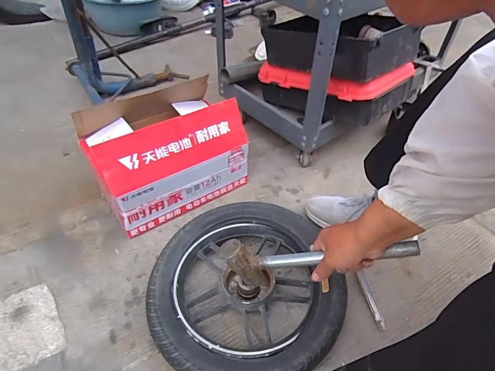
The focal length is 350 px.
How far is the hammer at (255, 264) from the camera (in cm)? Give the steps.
Edge pixels: (219, 252), (420, 254)
True size parallel to the image plane ≈ 31.6 cm
Apparent size = √((420 - 219)² + (254 - 252)²) = 201 px
Depth = focal length × true size / apparent size = 350 × 31.6 / 201 = 55.0 cm
